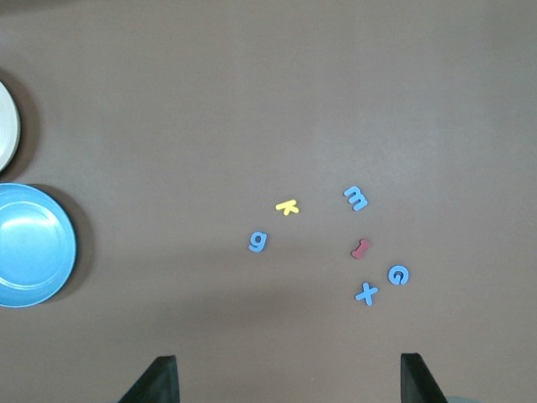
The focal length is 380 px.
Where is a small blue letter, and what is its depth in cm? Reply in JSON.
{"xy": [257, 240], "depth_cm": 60.8}
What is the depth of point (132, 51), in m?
0.591
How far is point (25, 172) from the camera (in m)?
0.607
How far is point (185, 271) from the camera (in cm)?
61.4
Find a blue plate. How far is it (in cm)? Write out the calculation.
Pixel: (37, 239)
Opposite edges: (38, 190), (38, 303)
Span in the image = 303 - 190 = 113 px
True span ~ 18.2 cm
Distance from the camera = focal length * true span / span in the image = 380 * 18.2 / 113 = 61.2 cm
